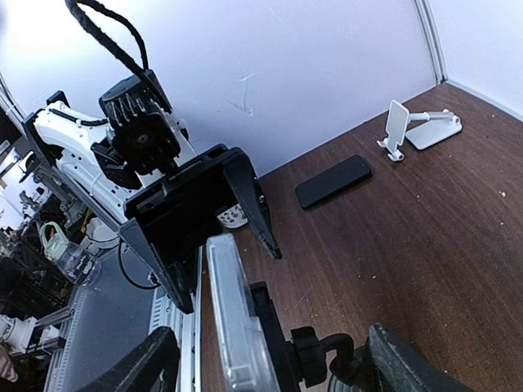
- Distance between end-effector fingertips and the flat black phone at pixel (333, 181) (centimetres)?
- Approximately 44.2 cm
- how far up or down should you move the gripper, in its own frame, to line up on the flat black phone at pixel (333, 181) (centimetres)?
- Down by 9.5 cm
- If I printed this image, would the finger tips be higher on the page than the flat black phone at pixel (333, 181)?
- No
